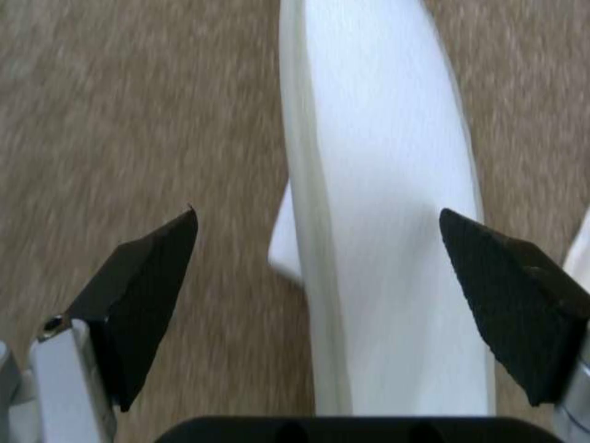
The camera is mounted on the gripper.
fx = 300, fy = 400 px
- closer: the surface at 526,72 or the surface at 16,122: the surface at 16,122
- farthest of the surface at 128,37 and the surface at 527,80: the surface at 527,80
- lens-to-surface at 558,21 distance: 0.197 m
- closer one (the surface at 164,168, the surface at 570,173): the surface at 164,168
